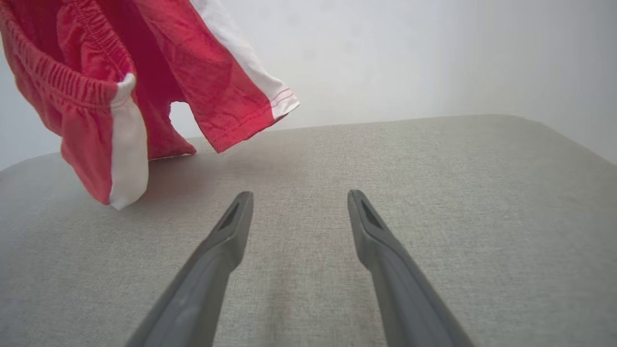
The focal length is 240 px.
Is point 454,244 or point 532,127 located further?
point 532,127

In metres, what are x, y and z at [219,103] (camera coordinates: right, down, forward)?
(-0.079, -0.078, 0.207)

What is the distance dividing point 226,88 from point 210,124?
0.128 ft

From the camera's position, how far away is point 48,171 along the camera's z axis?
36.8 cm

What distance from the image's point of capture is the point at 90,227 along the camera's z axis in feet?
0.780

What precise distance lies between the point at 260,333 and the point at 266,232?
0.082 m

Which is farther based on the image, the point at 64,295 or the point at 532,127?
the point at 532,127

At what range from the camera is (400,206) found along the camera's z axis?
21.9 cm

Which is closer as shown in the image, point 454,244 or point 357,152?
point 454,244

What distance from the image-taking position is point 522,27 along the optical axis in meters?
0.435

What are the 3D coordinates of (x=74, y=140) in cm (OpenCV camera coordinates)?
(-16.5, -3.7, 15.9)

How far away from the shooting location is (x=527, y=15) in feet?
1.385

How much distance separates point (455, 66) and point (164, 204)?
589 millimetres

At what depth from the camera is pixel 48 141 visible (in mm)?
622

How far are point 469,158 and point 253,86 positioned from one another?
0.250 meters

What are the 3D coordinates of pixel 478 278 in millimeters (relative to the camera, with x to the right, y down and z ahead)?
(117, 60, 159)

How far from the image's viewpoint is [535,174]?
0.239 metres

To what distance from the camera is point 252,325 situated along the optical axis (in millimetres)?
153

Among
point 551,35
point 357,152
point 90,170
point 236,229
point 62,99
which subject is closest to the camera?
point 236,229

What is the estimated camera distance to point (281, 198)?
0.794 feet

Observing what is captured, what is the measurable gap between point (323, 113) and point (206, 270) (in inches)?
21.04

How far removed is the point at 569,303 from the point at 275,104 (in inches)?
9.69

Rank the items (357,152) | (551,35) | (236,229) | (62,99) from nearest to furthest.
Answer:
(236,229) < (62,99) < (357,152) < (551,35)
